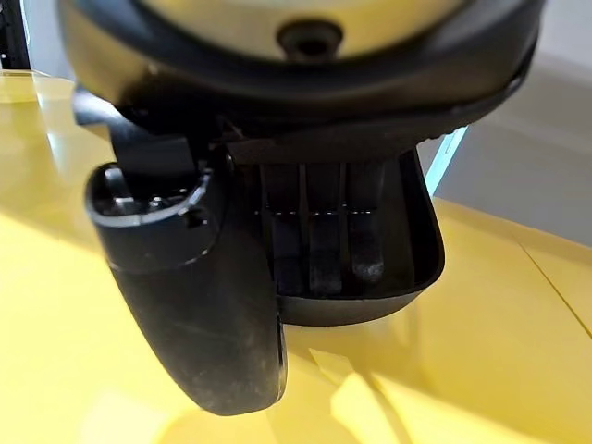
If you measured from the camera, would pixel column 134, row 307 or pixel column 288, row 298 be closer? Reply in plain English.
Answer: It looks like pixel column 134, row 307 is nearer.
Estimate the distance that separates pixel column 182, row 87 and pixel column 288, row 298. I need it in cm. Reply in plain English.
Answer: Estimated: 10.0 cm.
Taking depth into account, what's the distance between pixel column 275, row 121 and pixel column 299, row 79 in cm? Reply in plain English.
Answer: About 1.0 cm.
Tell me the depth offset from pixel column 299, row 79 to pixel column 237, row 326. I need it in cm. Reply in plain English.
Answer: That's about 2.6 cm.
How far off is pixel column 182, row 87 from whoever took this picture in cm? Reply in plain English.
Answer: 4.8 cm from the camera.
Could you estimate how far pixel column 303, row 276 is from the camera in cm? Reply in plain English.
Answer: Around 13.9 cm.
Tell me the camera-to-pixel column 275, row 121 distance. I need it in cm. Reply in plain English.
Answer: Roughly 5.6 cm.
